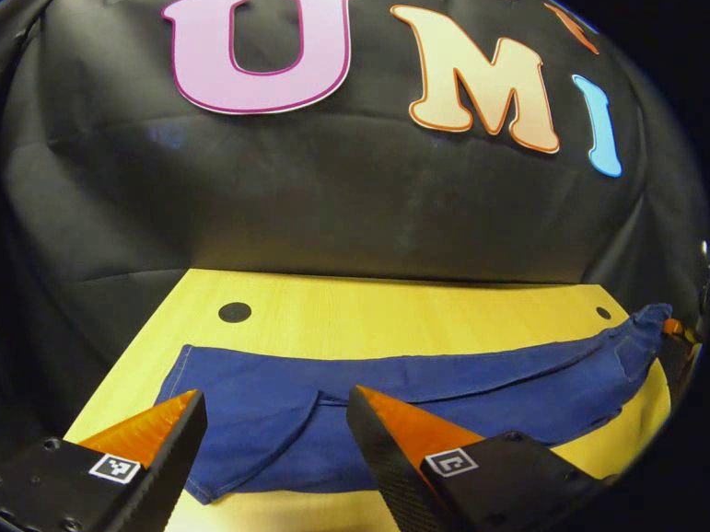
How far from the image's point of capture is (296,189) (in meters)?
0.438

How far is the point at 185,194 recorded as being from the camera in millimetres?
415

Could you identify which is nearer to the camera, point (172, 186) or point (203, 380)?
point (203, 380)

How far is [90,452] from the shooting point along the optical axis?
4.4 cm

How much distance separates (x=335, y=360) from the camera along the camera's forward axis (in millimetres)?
356

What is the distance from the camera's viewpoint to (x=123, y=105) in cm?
28.9

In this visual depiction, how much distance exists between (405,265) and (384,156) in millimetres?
233

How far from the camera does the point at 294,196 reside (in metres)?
0.445

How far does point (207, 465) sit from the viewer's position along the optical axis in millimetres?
188

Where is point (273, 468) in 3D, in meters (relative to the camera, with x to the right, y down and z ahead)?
(-0.060, 0.214, 0.205)

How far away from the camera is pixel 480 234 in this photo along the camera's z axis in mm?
530

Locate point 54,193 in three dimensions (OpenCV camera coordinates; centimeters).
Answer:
(-55.0, -17.1, 32.2)

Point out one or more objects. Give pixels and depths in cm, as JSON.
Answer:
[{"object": "jeans", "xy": [413, 396], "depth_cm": 31.2}, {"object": "bench", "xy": [385, 313], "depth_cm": 48.0}]

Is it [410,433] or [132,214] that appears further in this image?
[132,214]

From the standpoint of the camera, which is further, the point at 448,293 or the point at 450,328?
the point at 448,293

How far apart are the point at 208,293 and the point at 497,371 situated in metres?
0.495

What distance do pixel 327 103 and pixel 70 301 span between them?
70.6 cm

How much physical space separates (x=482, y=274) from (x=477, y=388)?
1.058 feet
